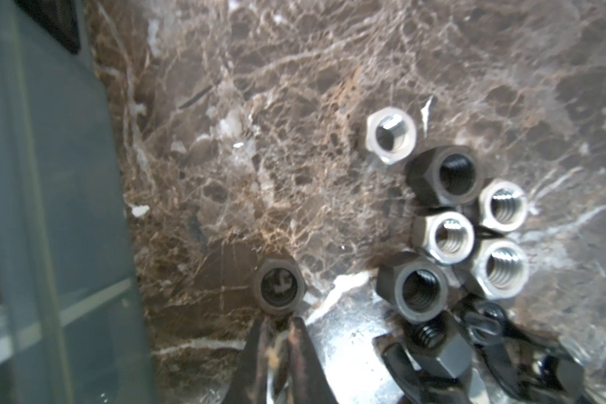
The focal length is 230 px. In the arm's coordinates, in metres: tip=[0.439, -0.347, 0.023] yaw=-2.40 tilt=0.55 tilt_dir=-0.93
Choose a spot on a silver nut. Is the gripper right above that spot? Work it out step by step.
Silver nut: at (442, 232)
Going straight down, the gripper lands at: (277, 325)
Error right in the picture ≈ 0.075 m
Error up in the picture ≈ 0.038 m
Picture right, in the arm's axes = (cos(yaw), sin(yaw)) = (cos(-2.40), sin(-2.40)) = (-0.737, -0.675)
Picture up, in the arm's axes = (-sin(yaw), cos(yaw)) = (0.675, -0.737)
Move = error right × picture right + error up × picture up = 0.075 × (-0.737, -0.675) + 0.038 × (0.675, -0.737) = (-0.030, -0.079) m
Goal = tip + move = (0.439, -0.347) + (-0.030, -0.079) = (0.409, -0.426) m
Length of the move = √((-0.030)² + (-0.079)²) = 0.085 m
Lined up (within 0.02 m)? 0.085 ≥ 0.02, so no
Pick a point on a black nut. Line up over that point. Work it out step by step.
Black nut: at (444, 171)
Going straight down, the gripper lands at: (277, 325)
Error right in the picture ≈ 0.076 m
Error up in the picture ≈ 0.063 m
Picture right, in the arm's axes = (cos(yaw), sin(yaw)) = (cos(-2.40), sin(-2.40)) = (-0.737, -0.675)
Picture up, in the arm's axes = (-sin(yaw), cos(yaw)) = (0.675, -0.737)
Move = error right × picture right + error up × picture up = 0.076 × (-0.737, -0.675) + 0.063 × (0.675, -0.737) = (-0.013, -0.098) m
Goal = tip + move = (0.439, -0.347) + (-0.013, -0.098) = (0.426, -0.445) m
Length of the move = √((-0.013)² + (-0.098)²) = 0.099 m
Lined up to begin with (within 0.02 m)? 0.099 ≥ 0.02, so no
